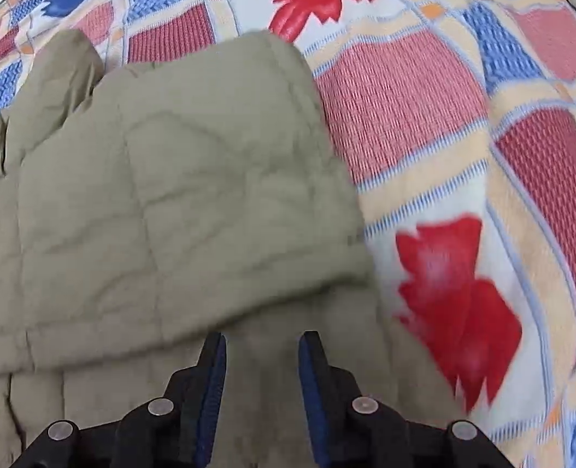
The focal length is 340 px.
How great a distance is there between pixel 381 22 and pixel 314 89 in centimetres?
10.9

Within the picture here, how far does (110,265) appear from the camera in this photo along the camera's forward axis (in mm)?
151

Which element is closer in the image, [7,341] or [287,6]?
[7,341]

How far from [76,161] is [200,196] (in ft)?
0.306

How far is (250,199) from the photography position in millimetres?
164

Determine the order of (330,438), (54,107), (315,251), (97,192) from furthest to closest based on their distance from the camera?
(54,107) → (97,192) → (315,251) → (330,438)

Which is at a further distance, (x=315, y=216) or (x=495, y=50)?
(x=495, y=50)

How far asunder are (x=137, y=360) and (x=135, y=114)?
0.143 metres

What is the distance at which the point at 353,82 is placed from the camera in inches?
7.98

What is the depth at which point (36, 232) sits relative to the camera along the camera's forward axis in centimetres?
16.7

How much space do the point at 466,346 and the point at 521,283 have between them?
1.69 inches

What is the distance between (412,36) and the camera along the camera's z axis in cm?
20.2

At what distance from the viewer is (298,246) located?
14.9 cm

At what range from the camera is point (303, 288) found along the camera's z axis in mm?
141

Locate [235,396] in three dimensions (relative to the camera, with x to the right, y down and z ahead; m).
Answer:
(-0.022, 0.070, 0.133)

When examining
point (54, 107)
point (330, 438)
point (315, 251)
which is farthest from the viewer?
point (54, 107)

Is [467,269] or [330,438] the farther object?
[467,269]

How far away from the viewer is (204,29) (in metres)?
0.284

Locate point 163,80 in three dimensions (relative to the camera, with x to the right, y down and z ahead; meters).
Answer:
(-0.076, -0.098, 0.186)

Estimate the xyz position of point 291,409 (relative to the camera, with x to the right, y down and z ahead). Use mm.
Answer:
(3, 73, 127)

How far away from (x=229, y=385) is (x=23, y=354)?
13.7 centimetres

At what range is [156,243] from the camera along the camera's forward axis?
153 millimetres

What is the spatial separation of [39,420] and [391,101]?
0.301m
